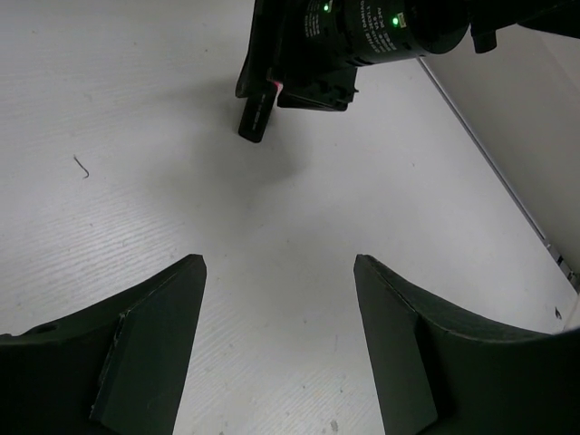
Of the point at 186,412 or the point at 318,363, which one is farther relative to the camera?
the point at 318,363

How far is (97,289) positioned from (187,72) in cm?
21.8

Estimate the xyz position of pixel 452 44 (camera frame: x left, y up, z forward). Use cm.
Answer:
(-8.7, 9.7, 19.1)

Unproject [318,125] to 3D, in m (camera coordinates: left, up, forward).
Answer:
(-0.029, 0.110, 0.403)

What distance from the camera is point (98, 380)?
0.068m

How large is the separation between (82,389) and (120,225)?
0.214m

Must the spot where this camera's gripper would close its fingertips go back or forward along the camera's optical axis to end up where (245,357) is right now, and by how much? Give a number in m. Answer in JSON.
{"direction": "forward", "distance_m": 0.115}

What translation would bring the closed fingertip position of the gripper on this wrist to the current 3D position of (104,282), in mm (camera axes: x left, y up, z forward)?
(121, -24, 89)

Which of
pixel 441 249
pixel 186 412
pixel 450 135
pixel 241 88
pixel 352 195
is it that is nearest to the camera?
pixel 186 412

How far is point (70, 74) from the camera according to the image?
0.281 metres

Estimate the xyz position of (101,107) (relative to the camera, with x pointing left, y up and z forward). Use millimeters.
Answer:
(155, 93, 284)

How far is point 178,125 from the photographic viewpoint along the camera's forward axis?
1.027ft

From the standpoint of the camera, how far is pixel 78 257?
23.6 centimetres

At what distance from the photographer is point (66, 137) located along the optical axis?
0.858 ft

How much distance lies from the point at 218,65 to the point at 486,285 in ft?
1.340

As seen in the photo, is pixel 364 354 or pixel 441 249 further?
pixel 441 249

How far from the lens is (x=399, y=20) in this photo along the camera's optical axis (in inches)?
7.23

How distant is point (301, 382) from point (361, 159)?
9.99 inches

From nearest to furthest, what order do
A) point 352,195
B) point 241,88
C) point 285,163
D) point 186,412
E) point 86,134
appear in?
point 186,412 → point 86,134 → point 241,88 → point 285,163 → point 352,195

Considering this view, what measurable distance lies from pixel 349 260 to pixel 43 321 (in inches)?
9.81

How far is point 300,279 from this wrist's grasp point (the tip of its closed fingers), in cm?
16.9

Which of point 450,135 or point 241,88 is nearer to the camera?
point 241,88

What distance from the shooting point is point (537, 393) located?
1.75 inches

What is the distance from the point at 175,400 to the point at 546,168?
0.664 metres

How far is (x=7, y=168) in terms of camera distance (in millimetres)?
235

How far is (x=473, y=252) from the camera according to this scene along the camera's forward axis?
0.457 meters

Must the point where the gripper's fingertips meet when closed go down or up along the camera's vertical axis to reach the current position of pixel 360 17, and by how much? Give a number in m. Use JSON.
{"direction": "up", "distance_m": 0.133}
